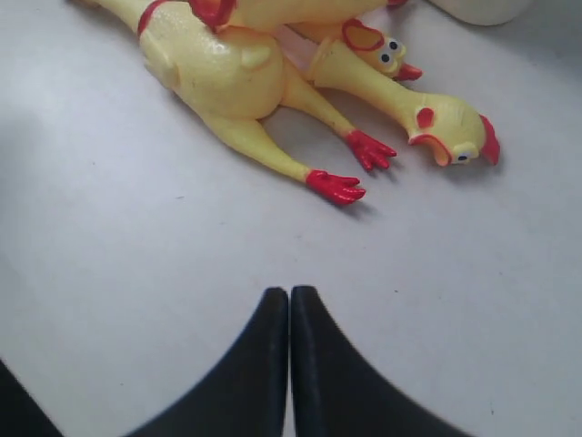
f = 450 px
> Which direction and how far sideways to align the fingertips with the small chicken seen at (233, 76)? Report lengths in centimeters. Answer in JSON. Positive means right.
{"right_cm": -3.7}
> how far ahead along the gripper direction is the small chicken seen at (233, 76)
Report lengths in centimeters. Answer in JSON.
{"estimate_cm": 22.8}
